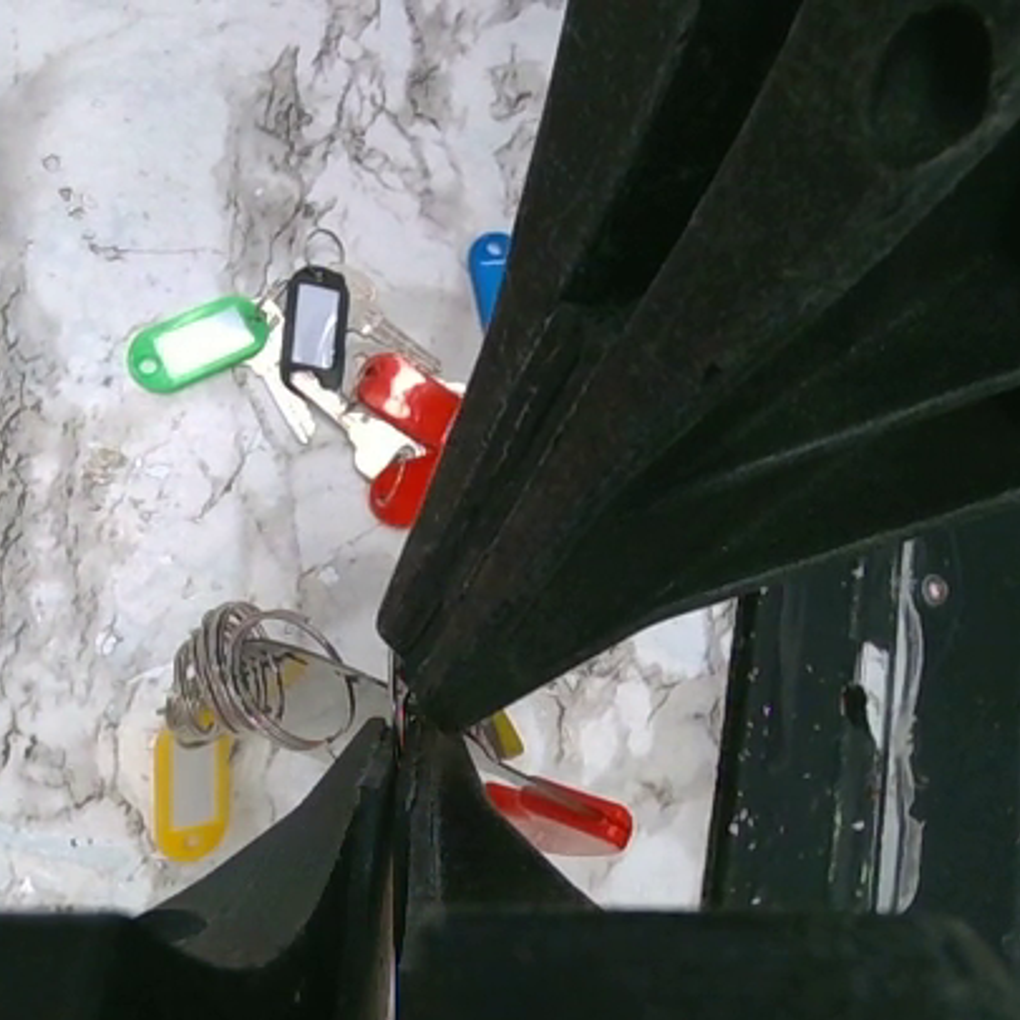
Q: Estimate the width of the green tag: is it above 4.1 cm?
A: no
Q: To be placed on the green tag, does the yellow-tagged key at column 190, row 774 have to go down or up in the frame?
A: up
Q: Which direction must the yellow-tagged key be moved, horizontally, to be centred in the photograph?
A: right
